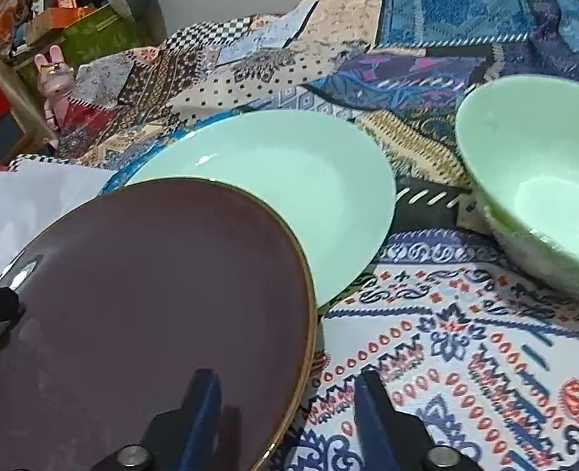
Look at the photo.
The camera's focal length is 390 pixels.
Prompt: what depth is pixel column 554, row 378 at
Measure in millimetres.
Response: 115 mm

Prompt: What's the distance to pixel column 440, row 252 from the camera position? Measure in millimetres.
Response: 176 mm

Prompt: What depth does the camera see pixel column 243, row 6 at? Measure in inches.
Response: 54.9 in

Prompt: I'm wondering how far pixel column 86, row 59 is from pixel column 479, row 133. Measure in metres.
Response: 1.484 m

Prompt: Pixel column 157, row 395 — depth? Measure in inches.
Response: 5.5 in

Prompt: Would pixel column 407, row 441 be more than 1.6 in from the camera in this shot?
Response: yes

